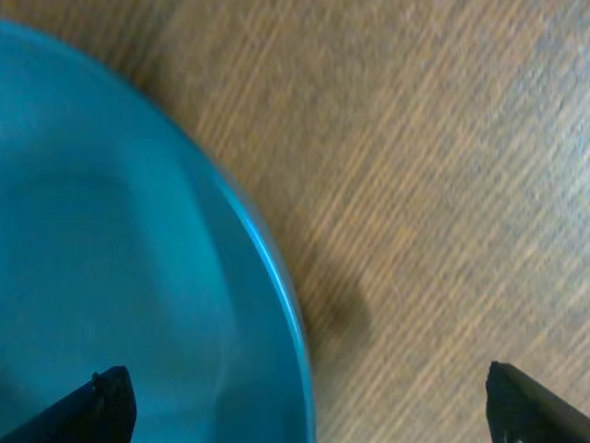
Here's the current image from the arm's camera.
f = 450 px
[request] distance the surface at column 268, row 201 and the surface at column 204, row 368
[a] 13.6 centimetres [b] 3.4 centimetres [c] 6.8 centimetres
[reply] [c] 6.8 centimetres
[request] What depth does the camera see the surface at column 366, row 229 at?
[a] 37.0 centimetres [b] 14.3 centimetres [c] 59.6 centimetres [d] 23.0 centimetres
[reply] [b] 14.3 centimetres
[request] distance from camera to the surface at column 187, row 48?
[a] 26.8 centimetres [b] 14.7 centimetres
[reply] [b] 14.7 centimetres
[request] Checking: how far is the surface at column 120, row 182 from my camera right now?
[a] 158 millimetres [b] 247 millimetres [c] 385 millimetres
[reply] [a] 158 millimetres
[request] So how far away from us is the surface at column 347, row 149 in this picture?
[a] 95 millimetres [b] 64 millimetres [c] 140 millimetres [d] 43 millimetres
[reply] [c] 140 millimetres
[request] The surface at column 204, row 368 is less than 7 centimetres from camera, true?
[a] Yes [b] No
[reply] [b] No
